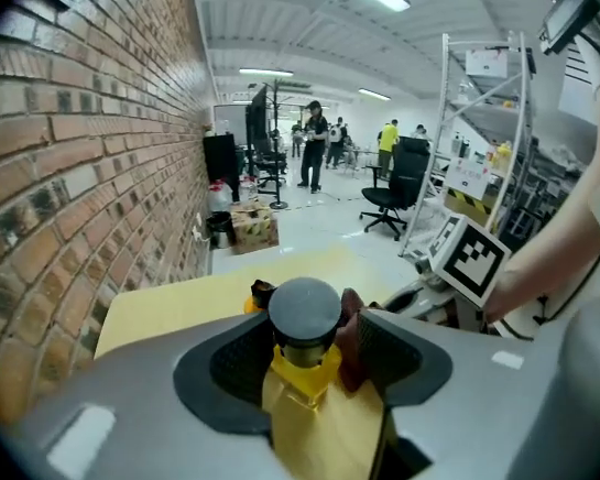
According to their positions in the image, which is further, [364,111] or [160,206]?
[364,111]

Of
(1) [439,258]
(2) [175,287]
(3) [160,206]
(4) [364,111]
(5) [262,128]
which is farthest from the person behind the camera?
(4) [364,111]

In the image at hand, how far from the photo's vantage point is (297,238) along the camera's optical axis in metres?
1.82

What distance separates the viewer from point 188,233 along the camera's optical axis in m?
1.01

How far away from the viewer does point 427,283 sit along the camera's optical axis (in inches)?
6.57

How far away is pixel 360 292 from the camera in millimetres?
320

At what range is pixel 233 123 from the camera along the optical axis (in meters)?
2.87

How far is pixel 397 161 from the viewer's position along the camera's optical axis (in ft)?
5.85

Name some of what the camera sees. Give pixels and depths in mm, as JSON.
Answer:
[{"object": "grey cap", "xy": [304, 312], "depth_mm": 94}]

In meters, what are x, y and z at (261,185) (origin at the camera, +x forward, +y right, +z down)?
(3.255, -0.794, -1.106)

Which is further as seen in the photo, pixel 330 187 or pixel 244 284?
pixel 330 187

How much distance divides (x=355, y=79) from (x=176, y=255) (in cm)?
541.7

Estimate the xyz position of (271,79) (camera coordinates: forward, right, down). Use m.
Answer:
(3.316, -0.846, -4.237)

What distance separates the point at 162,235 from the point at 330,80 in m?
5.42

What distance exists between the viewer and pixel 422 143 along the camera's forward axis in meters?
1.49

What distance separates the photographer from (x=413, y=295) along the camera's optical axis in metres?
0.18

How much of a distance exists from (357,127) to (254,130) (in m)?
4.01

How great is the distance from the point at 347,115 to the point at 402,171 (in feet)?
13.99
